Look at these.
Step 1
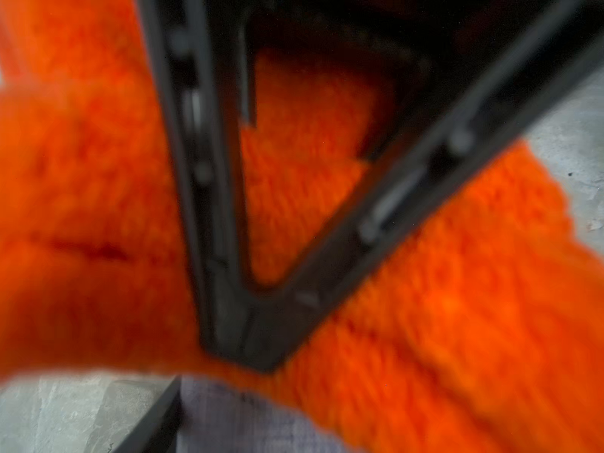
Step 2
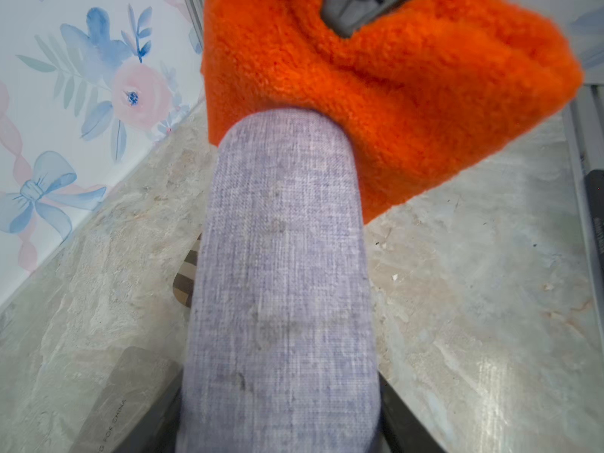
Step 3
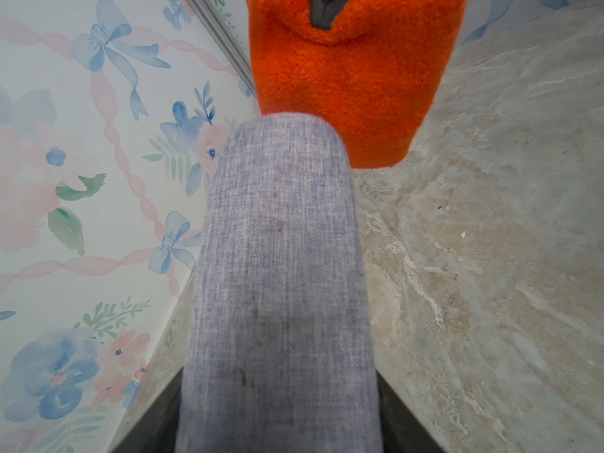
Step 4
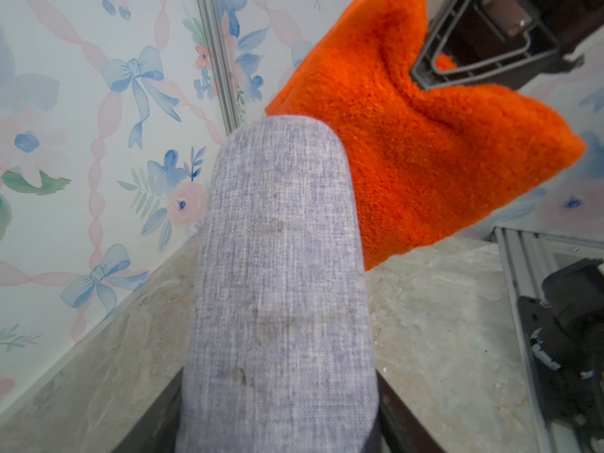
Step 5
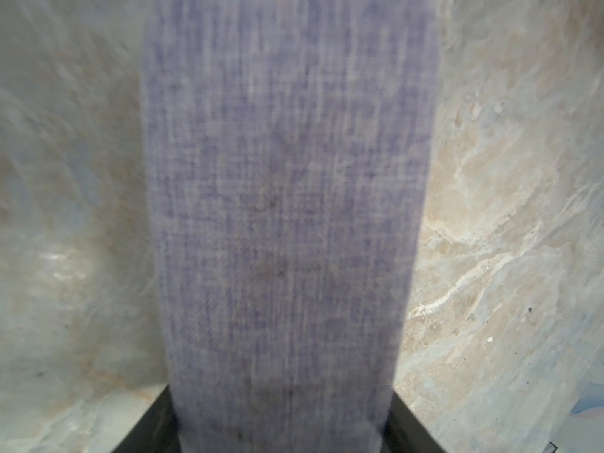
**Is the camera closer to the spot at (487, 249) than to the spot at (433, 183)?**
Nope.

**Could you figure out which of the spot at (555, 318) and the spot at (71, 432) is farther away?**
spot at (555, 318)

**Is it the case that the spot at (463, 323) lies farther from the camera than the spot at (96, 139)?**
Yep.

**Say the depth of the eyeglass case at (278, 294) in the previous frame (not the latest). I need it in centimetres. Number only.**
7.7

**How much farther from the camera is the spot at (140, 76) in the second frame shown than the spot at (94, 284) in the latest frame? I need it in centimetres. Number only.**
44.3

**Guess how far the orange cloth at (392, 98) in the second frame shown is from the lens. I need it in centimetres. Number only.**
10.2

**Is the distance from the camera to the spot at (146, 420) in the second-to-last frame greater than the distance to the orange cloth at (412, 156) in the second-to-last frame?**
Nope.

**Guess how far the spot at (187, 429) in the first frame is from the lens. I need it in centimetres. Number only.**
6.5

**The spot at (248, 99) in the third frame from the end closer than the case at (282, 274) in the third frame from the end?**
Nope.

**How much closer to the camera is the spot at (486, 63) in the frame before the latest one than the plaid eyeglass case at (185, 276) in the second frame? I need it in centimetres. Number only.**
16.7

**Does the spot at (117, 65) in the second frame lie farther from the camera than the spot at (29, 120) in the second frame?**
Yep.

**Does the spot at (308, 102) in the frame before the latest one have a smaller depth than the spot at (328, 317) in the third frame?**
Nope.

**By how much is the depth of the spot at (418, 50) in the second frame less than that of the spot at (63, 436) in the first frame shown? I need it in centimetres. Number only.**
17.5

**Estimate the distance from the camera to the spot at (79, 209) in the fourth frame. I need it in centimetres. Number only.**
44.9

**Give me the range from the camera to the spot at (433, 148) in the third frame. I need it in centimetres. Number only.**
42.5

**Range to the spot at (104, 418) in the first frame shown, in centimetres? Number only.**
22.6

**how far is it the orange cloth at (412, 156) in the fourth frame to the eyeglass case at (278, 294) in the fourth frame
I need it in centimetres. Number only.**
10.2

